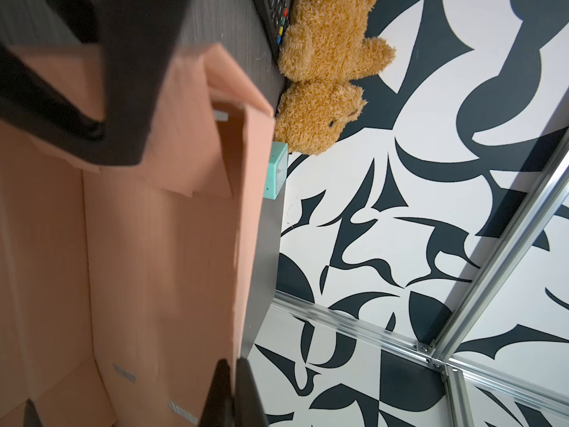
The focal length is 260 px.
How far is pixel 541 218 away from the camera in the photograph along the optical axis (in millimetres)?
514

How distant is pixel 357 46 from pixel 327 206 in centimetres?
31.4

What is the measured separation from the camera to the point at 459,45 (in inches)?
18.28

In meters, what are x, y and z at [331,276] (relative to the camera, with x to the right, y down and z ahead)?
(0.118, 0.159, 0.732)

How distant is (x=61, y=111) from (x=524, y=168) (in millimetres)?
642

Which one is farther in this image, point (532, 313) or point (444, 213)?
point (532, 313)

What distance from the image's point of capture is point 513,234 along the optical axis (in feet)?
1.770

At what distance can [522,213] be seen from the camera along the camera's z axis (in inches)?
20.87

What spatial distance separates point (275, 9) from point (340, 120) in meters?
0.173

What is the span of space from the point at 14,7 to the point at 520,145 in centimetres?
63.5

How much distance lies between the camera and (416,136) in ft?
1.751

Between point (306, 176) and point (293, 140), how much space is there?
20.8cm

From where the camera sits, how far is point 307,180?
620mm

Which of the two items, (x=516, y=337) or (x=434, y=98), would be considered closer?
(x=434, y=98)

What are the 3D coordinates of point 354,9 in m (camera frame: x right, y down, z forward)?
(0.085, -0.245, 0.370)

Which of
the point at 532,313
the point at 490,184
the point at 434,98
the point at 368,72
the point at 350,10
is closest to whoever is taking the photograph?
the point at 350,10

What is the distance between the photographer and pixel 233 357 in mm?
83

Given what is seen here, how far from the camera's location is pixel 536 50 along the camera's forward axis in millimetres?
454

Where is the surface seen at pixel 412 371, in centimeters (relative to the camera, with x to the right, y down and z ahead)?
(30.8, 37.1, 71.4)

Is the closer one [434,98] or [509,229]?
[434,98]

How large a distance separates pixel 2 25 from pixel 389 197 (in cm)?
60.6

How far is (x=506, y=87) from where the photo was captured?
479 mm

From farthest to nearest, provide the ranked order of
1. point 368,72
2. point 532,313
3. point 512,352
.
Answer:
point 512,352, point 532,313, point 368,72
